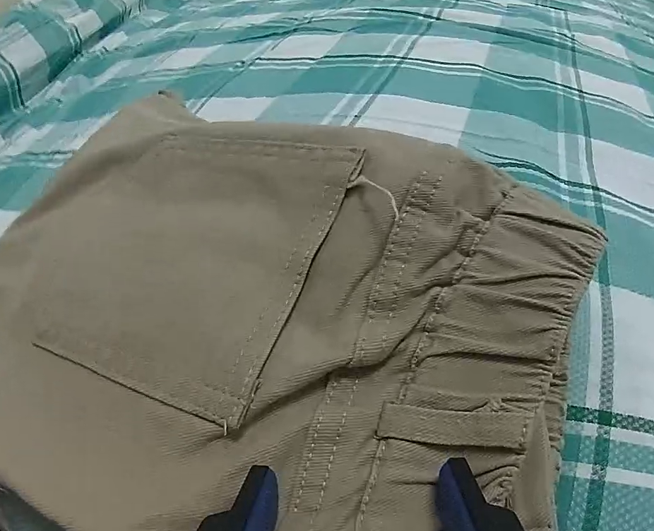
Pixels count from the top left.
distance from camera to the point at (277, 17) (cm): 60.8
Distance (the point at (376, 304), the point at (452, 269)) (cm): 3.0
line length the point at (459, 176) to the point at (647, 241) (cm): 14.1
the point at (459, 176) depth estimate (cm): 17.1
the point at (647, 241) camera depth (cm): 20.8
estimated depth of the point at (150, 346) (cm): 14.7
